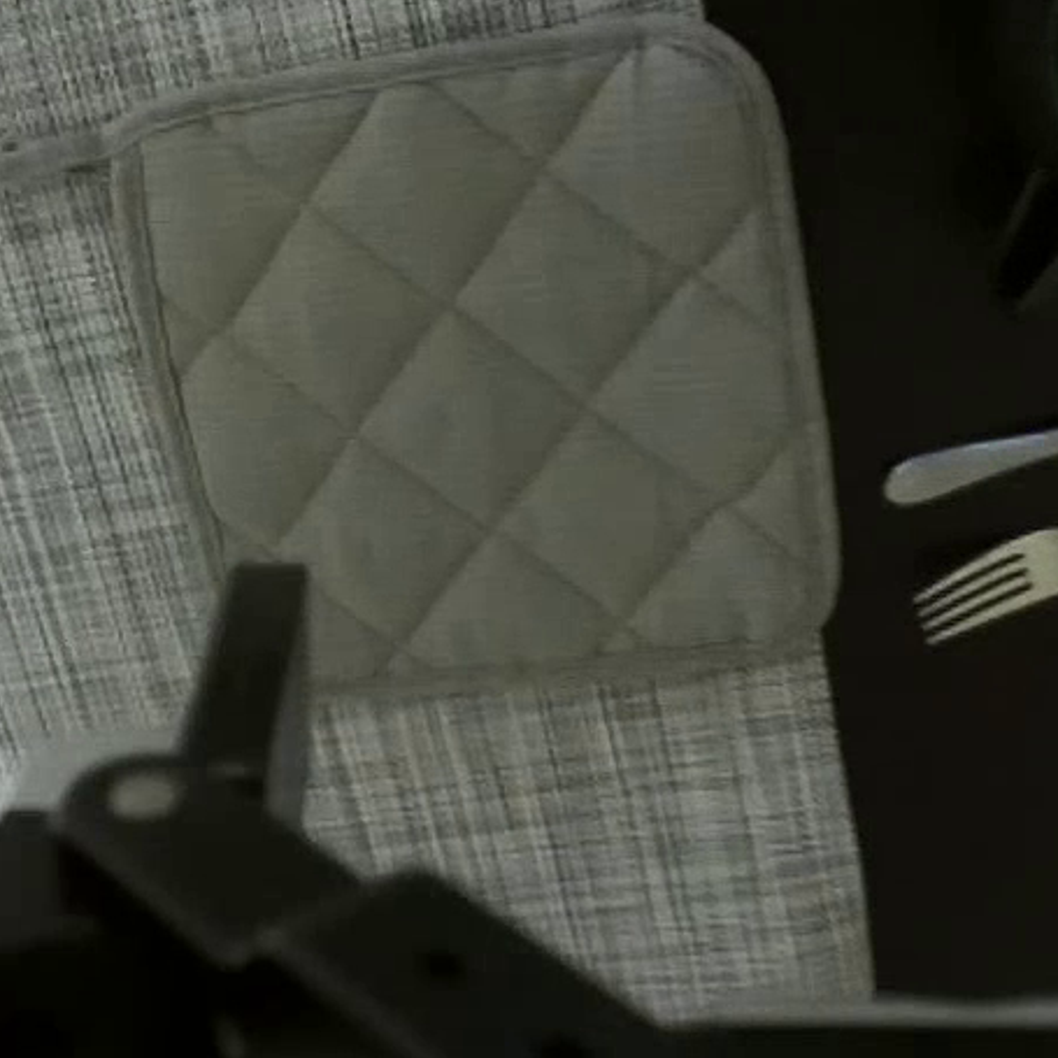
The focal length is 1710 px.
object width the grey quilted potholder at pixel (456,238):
206 millimetres
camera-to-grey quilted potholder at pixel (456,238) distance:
525 millimetres
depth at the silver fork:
529 millimetres
